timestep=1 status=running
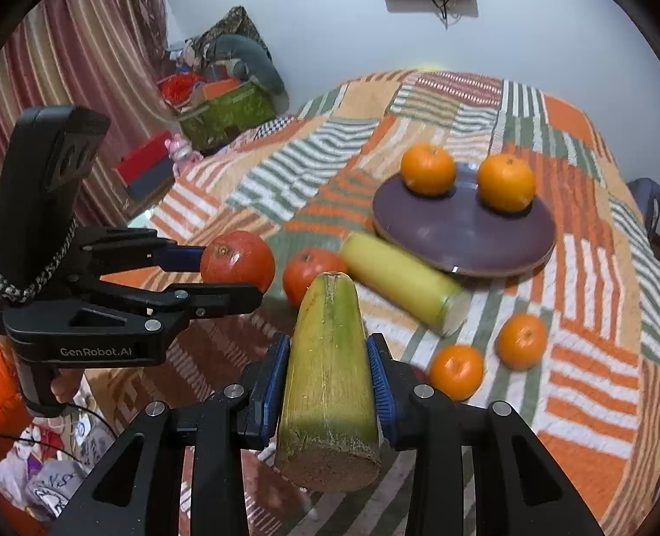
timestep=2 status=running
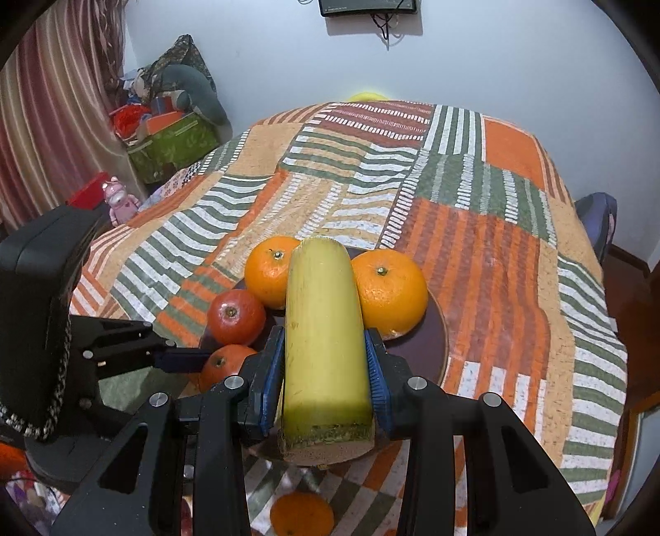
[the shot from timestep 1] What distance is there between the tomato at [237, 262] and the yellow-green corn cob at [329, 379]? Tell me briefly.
Somewhere around 87mm.

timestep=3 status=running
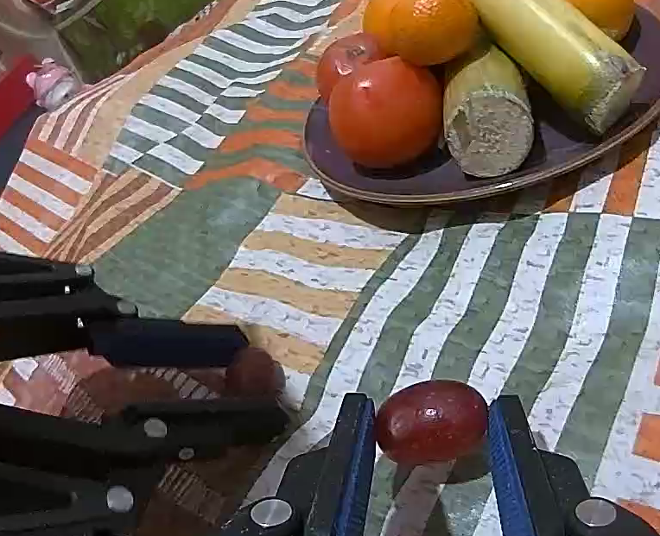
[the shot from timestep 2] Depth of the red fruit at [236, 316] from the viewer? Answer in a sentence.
The depth is 176mm.

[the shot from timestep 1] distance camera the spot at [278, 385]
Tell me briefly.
About 85mm from the camera.

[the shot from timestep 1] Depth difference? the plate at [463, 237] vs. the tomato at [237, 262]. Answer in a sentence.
That's about 79mm.

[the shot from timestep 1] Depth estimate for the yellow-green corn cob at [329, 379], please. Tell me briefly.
82mm.

